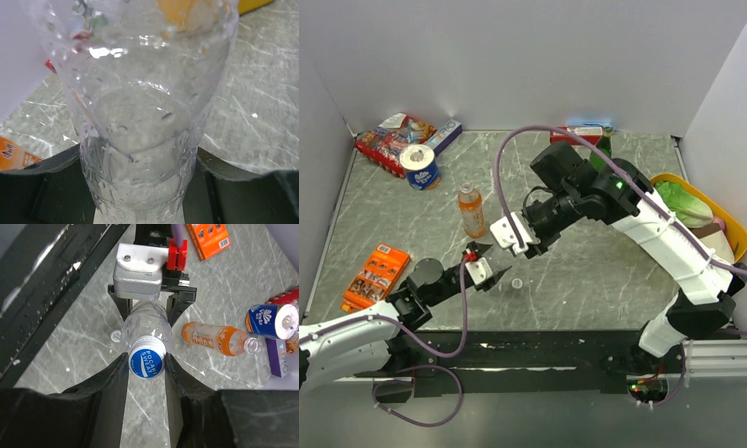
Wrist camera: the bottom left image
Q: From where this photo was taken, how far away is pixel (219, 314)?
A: The camera is separated from pixel (219, 314) by 567 millimetres.
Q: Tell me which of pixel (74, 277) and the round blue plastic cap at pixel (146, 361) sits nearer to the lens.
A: Of the two, pixel (74, 277) and the round blue plastic cap at pixel (146, 361), the one nearest the camera is the round blue plastic cap at pixel (146, 361).
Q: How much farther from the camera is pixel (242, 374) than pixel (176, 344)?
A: Seen from the camera, pixel (242, 374) lies further off than pixel (176, 344) by about 115 millimetres.
